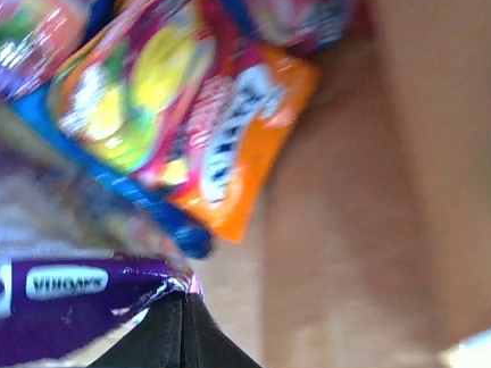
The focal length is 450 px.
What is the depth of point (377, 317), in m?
0.234
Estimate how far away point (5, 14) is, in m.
0.201
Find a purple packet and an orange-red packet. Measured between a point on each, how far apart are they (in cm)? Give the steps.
Purple packet: pixel (19, 293), depth ≈ 12.2 cm
Orange-red packet: pixel (189, 106), depth ≈ 25.9 cm
Gap across the image ≈ 10.6 cm
Depth gap = 25.9 - 12.2 = 13.7 cm
Distance = sqrt(gap across the image^2 + depth gap^2) = sqrt(10.6^2 + 13.7^2) = 17.3 cm
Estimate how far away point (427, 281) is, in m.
0.214
